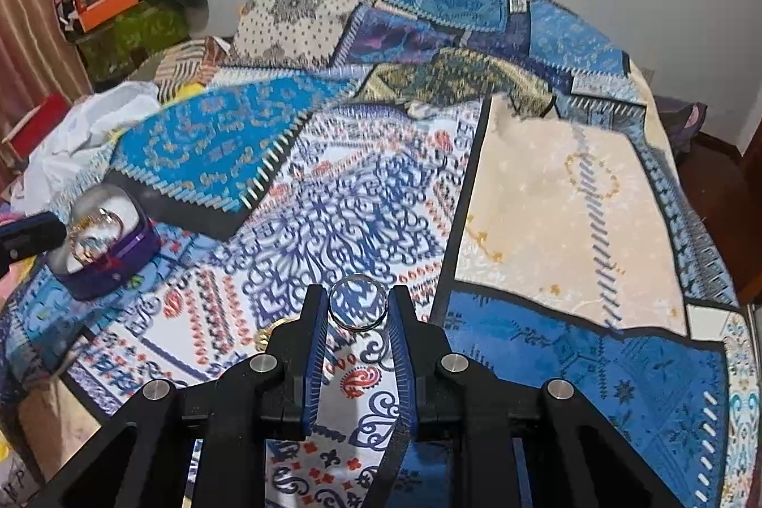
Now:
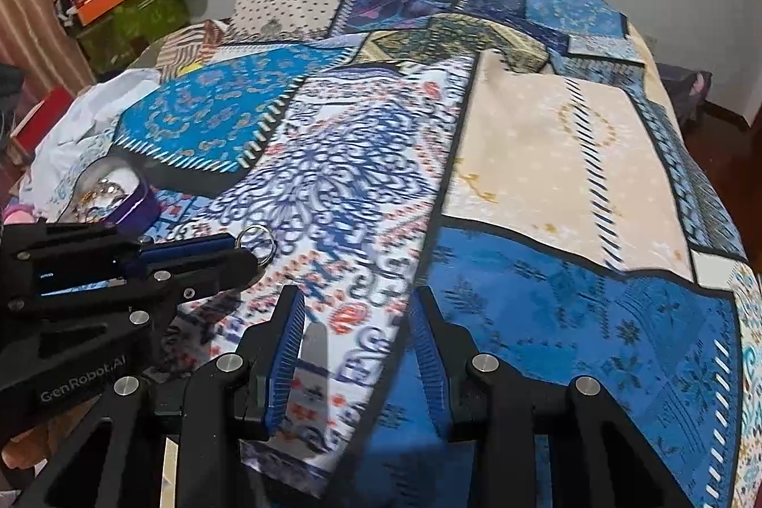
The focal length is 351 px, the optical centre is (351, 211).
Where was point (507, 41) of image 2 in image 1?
[512, 82]
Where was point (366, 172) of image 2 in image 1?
[377, 229]
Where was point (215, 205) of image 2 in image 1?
[220, 252]
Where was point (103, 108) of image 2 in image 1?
[99, 120]
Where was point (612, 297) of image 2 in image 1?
[610, 356]
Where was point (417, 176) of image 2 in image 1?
[428, 235]
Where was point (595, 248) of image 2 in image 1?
[596, 308]
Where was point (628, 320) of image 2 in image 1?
[624, 380]
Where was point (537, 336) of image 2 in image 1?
hidden
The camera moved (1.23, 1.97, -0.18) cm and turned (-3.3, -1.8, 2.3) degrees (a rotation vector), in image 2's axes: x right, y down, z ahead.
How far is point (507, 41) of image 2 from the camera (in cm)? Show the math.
Same point in image 1: (512, 82)
Lens distortion: too large to triangulate
Depth by eye: about 38.2 cm
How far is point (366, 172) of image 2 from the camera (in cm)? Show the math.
Same point in image 1: (377, 229)
Lens distortion: small
With the camera's turn undone = (377, 229) rotated by (3.3, 1.8, -2.3) degrees = (388, 208)
Shift in y = 208 - 172 = 36 px
Pixels from centre = 208 - 211 = -3 px
Depth = (focal length * move down - pixels from centre * move ahead) / shift = (351 * 1.97 - (-3) * (-0.18)) / 36 = (691.47 - 0.54) / 36 = 690.93 / 36 = 19.2 cm
